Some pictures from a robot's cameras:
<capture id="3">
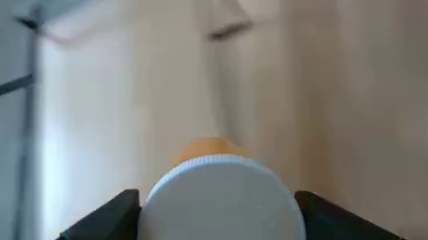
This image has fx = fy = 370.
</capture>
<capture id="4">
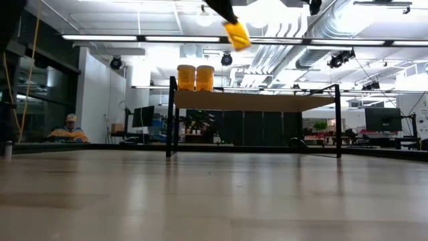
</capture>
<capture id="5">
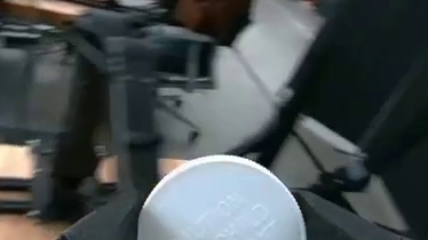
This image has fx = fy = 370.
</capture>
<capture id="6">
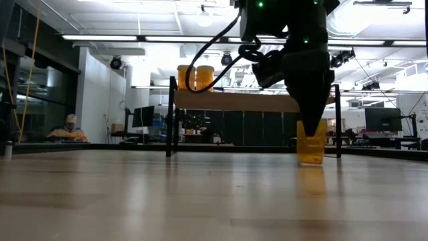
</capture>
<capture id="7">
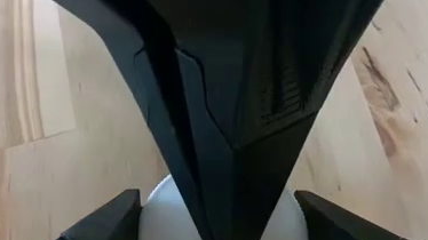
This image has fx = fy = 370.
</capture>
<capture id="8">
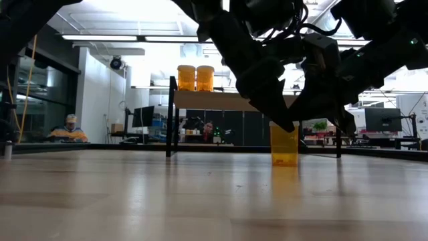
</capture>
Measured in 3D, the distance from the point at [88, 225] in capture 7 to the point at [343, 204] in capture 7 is 11.3 centimetres.
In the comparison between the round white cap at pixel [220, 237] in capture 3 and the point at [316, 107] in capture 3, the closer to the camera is the round white cap at pixel [220, 237] in capture 3.
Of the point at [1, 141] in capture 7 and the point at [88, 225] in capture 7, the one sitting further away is the point at [1, 141] in capture 7.
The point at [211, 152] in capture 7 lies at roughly 6.7 centimetres from the camera.
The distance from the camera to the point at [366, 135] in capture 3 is 37.2 centimetres.
